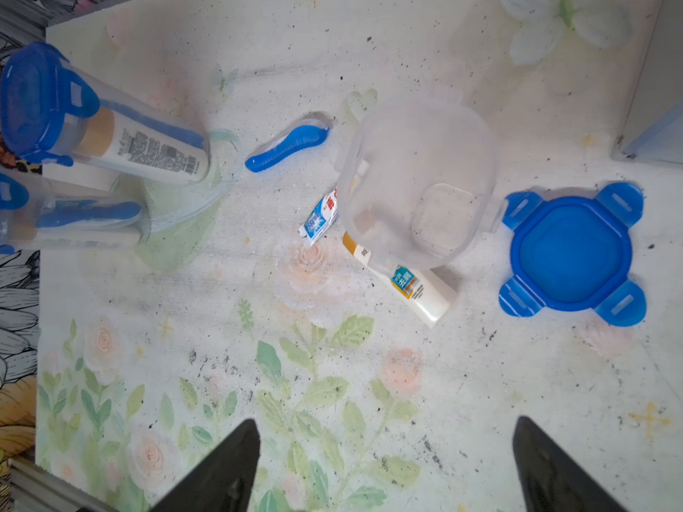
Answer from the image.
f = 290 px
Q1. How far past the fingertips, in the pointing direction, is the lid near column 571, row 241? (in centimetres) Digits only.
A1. 15.8

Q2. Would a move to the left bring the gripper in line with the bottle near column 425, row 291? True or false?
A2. False

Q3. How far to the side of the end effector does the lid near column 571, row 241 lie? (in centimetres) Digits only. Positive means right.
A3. 15.1

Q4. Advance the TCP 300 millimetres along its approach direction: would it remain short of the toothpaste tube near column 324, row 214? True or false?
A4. False

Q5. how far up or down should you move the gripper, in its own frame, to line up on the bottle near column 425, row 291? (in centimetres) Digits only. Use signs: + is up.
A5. -4.7

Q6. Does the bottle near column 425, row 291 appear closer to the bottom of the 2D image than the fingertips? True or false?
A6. False

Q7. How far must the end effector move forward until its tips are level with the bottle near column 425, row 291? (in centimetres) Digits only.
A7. 15.7

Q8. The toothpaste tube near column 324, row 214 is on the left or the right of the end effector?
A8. left

